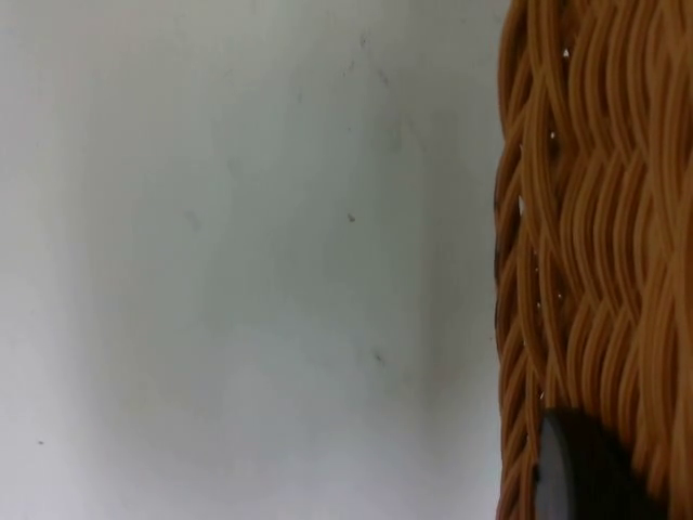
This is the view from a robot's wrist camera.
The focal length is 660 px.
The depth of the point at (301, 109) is 25 cm.
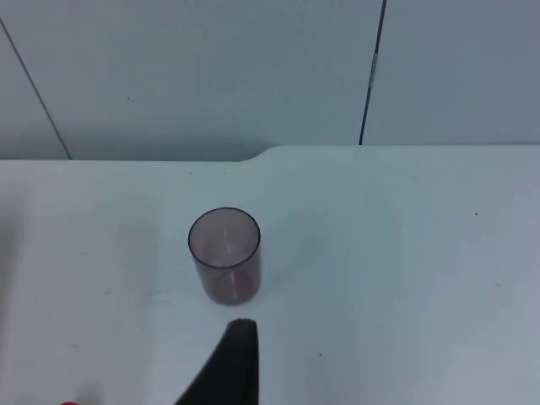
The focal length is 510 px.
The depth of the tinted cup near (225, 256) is 56 cm.
